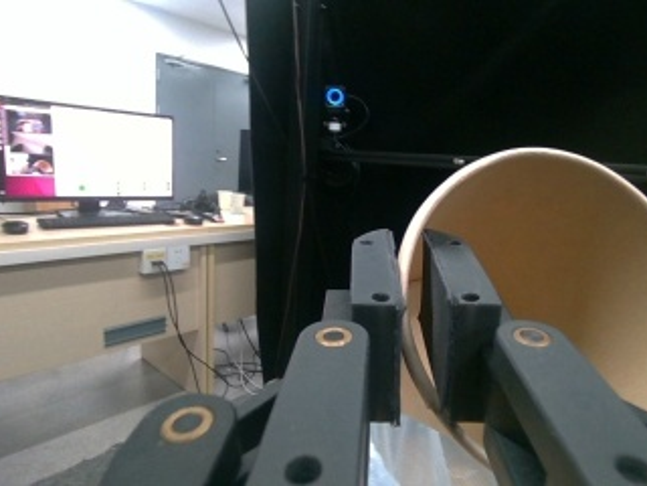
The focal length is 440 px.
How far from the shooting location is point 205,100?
15.343ft

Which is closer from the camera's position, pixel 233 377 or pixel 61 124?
pixel 61 124

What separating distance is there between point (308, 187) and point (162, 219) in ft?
2.050

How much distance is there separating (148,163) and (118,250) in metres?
0.517

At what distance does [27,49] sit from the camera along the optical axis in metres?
3.609

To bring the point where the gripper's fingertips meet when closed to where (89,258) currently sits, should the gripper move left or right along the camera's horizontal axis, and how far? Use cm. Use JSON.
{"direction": "left", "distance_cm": 76.3}

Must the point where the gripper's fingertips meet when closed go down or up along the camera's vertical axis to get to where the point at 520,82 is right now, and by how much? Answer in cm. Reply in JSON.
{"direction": "up", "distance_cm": 43.7}

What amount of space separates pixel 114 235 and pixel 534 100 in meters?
1.374

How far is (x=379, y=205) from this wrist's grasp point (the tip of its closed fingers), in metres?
1.476

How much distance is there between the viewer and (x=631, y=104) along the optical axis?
94.3 cm

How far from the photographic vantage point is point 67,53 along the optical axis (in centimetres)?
377.9

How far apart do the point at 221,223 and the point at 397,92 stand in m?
0.880

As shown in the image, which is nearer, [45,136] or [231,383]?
[45,136]

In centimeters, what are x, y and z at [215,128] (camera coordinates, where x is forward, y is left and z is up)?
(479.5, 114.1, 122.0)

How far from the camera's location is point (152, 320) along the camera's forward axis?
5.409ft

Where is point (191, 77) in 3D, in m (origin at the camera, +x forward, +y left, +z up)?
(4.544, 1.323, 1.663)

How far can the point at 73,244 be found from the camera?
4.692ft

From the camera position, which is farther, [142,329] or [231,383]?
[231,383]

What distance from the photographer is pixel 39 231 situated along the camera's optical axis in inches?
58.93

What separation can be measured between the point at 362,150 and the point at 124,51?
3.460 metres

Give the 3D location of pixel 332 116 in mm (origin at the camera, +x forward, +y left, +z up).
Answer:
(1589, -36, 457)

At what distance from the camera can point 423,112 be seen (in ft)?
4.477

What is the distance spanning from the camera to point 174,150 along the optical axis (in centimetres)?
194.9

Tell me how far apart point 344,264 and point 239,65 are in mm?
3846

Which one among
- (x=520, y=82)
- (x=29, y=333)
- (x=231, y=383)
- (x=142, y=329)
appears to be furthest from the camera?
(x=231, y=383)

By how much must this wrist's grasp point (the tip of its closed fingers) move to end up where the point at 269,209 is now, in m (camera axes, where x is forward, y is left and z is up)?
(1.476, 0.207, 0.127)

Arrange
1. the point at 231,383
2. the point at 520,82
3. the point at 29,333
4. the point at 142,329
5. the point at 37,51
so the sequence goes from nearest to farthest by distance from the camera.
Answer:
the point at 520,82 < the point at 29,333 < the point at 142,329 < the point at 231,383 < the point at 37,51
